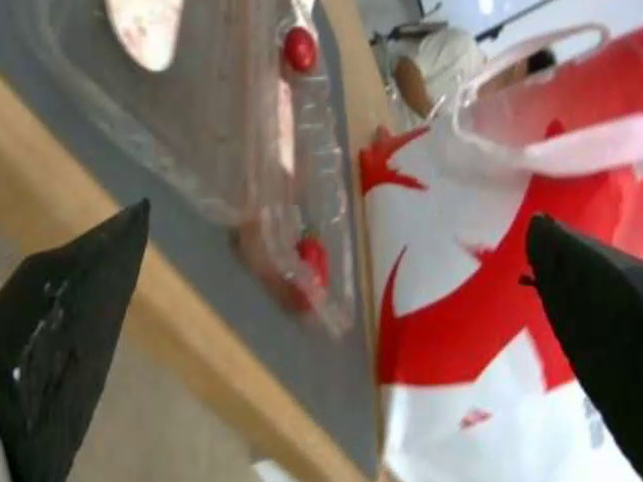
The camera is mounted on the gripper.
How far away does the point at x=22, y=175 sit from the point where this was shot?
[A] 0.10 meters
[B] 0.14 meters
B
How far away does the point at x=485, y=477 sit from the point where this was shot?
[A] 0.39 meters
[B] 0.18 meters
A
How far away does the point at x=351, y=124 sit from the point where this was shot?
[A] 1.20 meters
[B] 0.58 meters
B
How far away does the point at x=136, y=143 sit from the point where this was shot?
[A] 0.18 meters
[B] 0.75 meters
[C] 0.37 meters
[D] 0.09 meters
A
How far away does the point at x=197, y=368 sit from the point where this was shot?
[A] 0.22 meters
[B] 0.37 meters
A
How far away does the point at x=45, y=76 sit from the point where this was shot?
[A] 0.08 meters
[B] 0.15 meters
B
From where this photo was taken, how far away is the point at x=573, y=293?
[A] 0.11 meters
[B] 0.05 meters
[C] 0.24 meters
A
